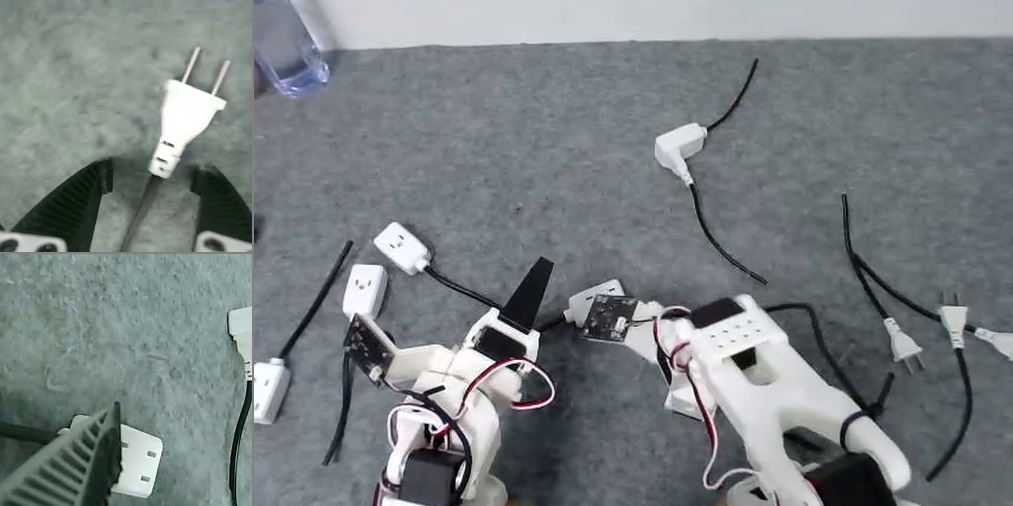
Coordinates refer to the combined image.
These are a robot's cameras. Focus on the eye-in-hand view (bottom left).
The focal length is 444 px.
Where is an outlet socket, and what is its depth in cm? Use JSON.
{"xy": [134, 463], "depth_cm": 20.8}
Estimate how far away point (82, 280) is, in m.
0.223
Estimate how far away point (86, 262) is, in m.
0.228
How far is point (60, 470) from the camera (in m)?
0.093
